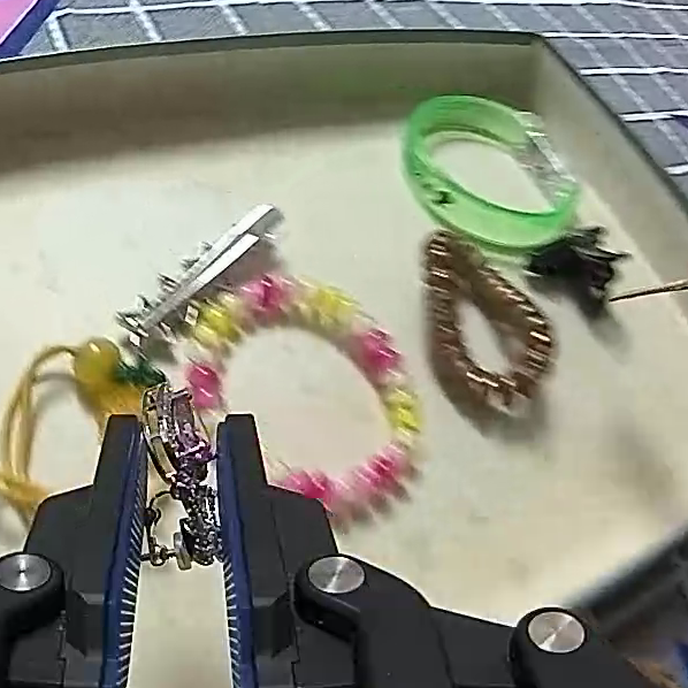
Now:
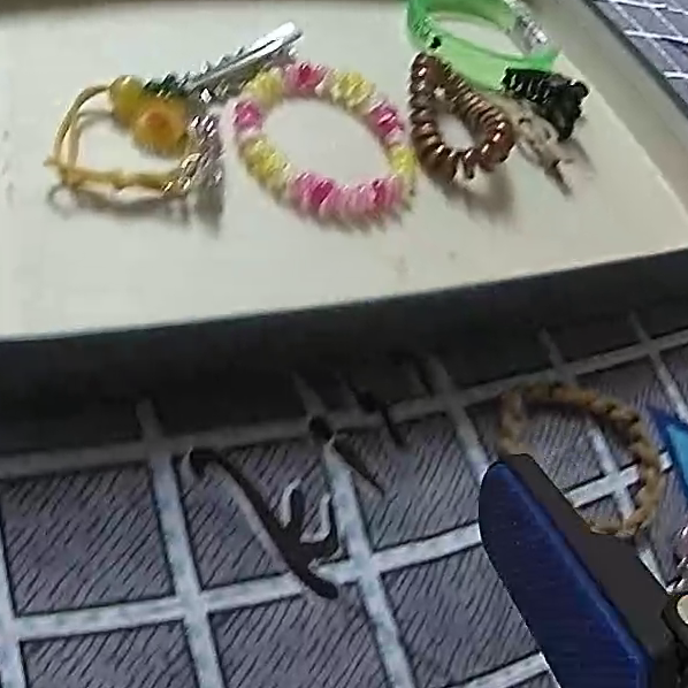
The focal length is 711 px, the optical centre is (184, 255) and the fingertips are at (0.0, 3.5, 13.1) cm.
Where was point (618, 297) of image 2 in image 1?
[669, 548]
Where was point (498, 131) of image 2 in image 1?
[536, 338]
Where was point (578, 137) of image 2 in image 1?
[612, 307]
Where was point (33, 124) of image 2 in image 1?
out of view
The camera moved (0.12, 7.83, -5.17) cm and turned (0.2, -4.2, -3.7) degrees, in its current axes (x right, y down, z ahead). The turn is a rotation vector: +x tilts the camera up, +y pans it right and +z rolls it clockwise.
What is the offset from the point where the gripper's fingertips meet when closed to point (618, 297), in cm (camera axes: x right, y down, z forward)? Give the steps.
Match in image 1: (669, 548)
Lens distortion: too large to triangulate
Depth ≈ 20.1 cm
Right of the camera ≈ 14.2 cm
Down from the camera ≈ 1.4 cm
Offset = (right, down, depth) − fingertips = (14.2, 1.4, 20.1) − (0.0, 3.5, 13.1) = (14.2, -2.1, 7.0) cm
Between the fingers? no
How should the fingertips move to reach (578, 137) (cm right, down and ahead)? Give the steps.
Match in image 1: (612, 307)
Lens distortion: too large to triangulate
Depth ≈ 27.1 cm
Right of the camera ≈ 17.1 cm
Down from the camera ≈ -5.1 cm
Offset = (right, down, depth) − fingertips = (17.1, -5.1, 27.1) − (0.0, 3.5, 13.1) = (17.1, -8.6, 14.0) cm
Between the fingers? no
